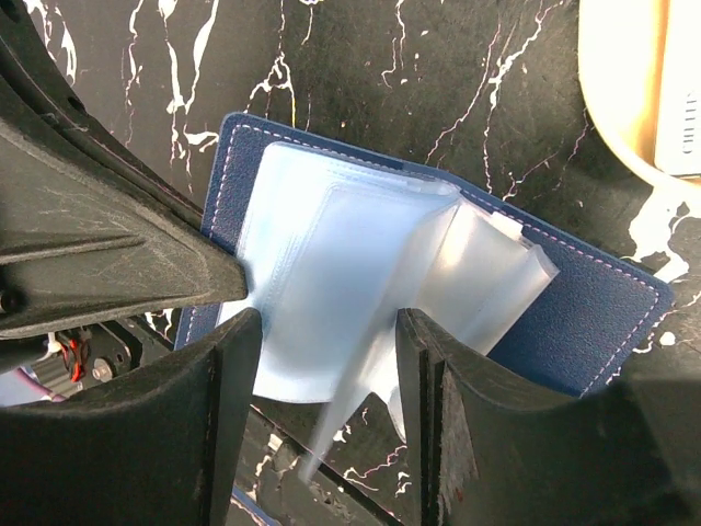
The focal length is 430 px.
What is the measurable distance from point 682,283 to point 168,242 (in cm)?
15.8

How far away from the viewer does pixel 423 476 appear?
102 millimetres

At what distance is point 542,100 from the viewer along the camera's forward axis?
5.35 inches

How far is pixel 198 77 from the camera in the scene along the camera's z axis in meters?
0.201

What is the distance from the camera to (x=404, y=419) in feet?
0.423

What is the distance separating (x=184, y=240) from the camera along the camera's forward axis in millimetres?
132

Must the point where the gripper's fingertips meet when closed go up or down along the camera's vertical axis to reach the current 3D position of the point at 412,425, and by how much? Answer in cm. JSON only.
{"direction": "down", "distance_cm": 2.6}

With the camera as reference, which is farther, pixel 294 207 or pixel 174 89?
pixel 174 89

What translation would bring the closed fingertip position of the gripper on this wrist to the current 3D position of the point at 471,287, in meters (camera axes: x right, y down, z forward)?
(0.051, -0.009, 0.005)

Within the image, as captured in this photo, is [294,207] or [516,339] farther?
[516,339]

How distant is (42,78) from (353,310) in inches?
4.82

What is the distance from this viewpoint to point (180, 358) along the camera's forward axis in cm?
9.5

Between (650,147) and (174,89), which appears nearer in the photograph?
(650,147)

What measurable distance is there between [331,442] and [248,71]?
182 mm

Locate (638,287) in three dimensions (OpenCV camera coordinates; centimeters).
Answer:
(8.9, 0.6, 13.3)

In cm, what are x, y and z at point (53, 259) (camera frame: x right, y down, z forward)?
(-9.1, -0.2, 13.1)

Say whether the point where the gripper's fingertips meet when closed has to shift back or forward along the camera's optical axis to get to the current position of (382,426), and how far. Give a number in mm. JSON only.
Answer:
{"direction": "forward", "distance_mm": 53}

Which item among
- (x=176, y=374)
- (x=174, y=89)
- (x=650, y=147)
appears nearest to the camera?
(x=176, y=374)

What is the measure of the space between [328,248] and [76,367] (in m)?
0.286

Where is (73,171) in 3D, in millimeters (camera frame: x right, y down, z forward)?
(-77, -27, 119)

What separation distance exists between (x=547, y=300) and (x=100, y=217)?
14.5 centimetres

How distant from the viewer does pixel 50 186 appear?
0.122m

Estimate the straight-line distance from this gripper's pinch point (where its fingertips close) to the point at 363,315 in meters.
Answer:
0.012

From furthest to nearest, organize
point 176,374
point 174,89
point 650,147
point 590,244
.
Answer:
point 174,89, point 590,244, point 650,147, point 176,374

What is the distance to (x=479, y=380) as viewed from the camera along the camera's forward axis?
8.2cm

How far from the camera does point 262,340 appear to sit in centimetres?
14.7

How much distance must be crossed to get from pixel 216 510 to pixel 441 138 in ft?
0.433
